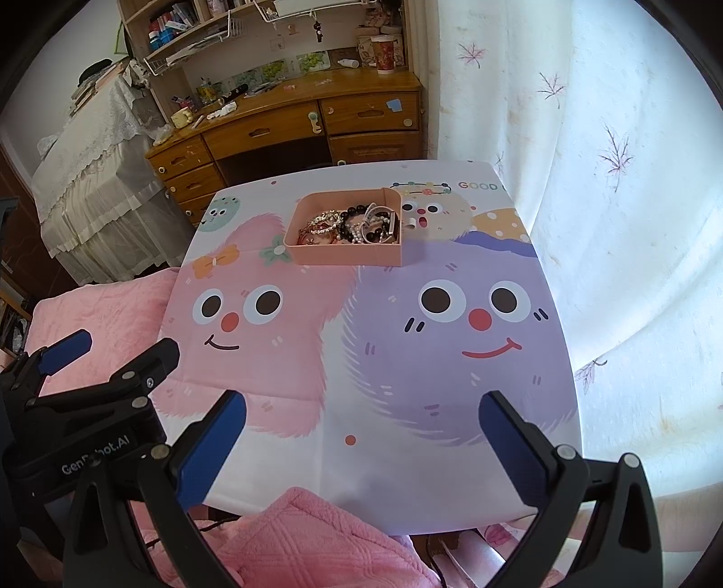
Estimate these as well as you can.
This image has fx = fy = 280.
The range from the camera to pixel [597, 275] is 9.2 in.
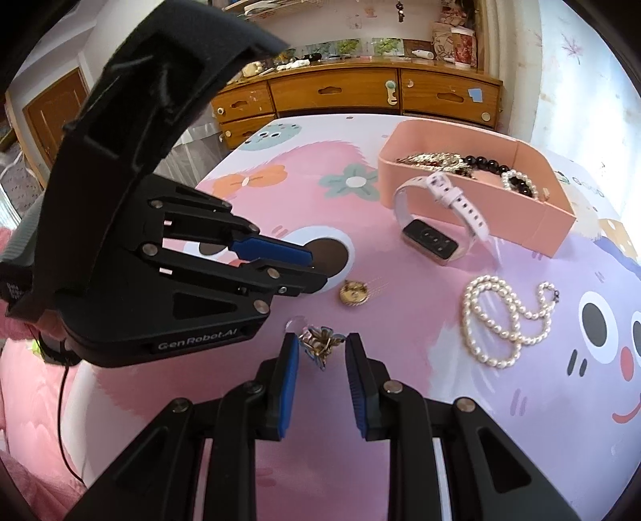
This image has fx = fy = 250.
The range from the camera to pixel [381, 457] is 3.9 in.
